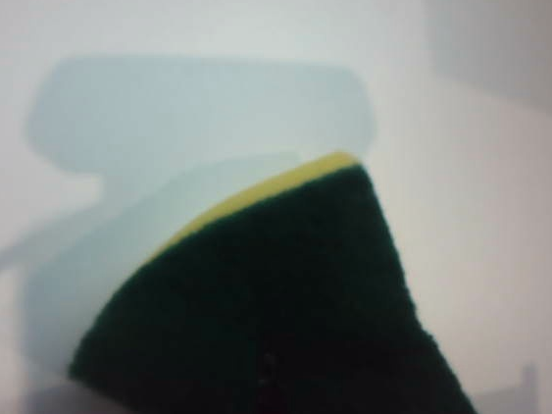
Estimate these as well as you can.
The spot at pixel x=243, y=65 is at a depth of 11.1 cm.
The depth of the spot at pixel x=366, y=150 is 12.0 cm.
Going straight from the spot at pixel x=496, y=282 to the spot at pixel x=156, y=154 covers 10.2 cm.
